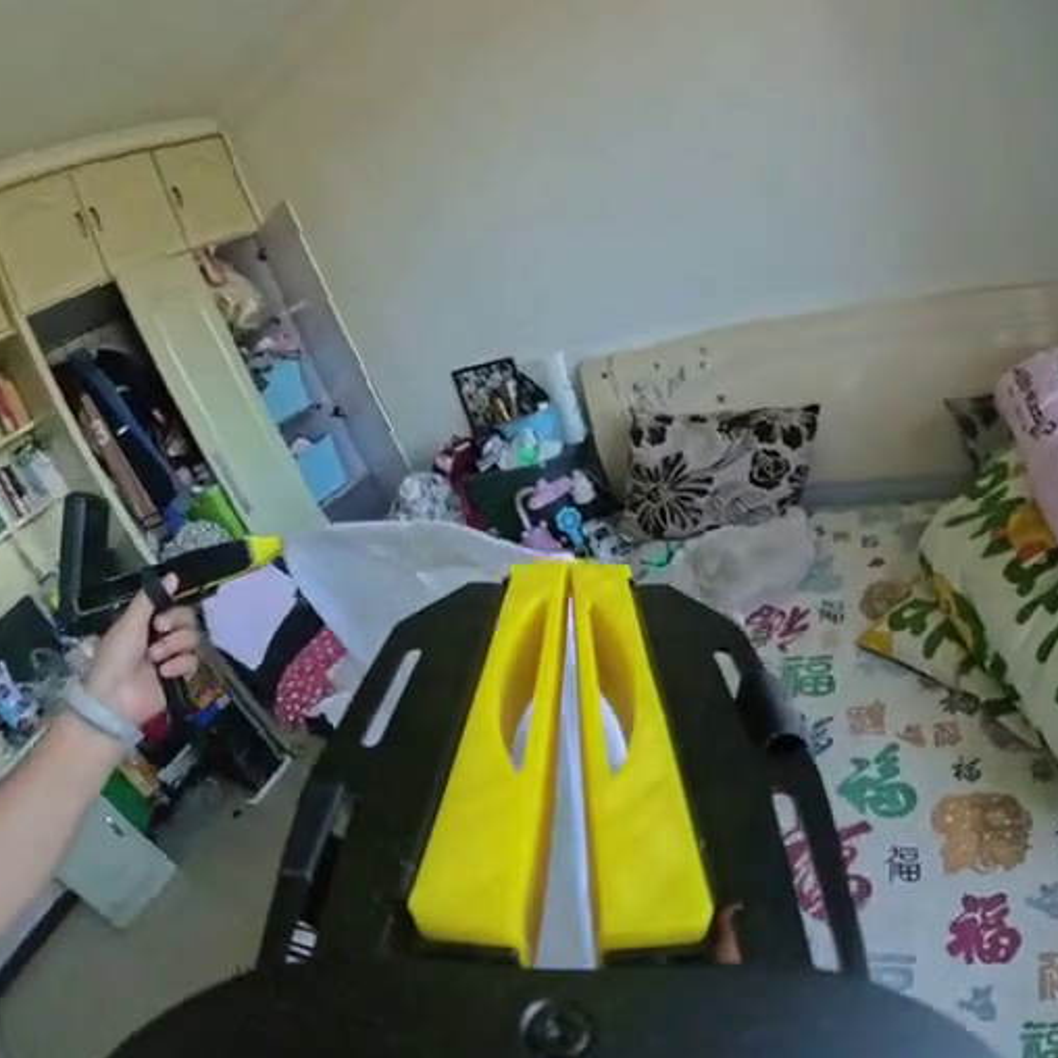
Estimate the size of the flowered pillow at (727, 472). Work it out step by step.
Real size ≈ 53.6 cm
Edges: (628, 477), (809, 468)
Size in the image = √((809 − 628)² + (477 − 468)²) = 181 px
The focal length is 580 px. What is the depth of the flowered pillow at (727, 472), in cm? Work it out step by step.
Depth = focal length × real size ÷ size in the image = 580 × 53.6 ÷ 181 = 171.8 cm
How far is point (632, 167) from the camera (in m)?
1.53
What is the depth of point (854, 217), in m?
1.33
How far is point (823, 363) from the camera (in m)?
1.53
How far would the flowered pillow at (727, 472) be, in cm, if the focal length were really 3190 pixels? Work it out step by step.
Depth = focal length × real size ÷ size in the image = 3190 × 53.6 ÷ 181 = 944.7 cm
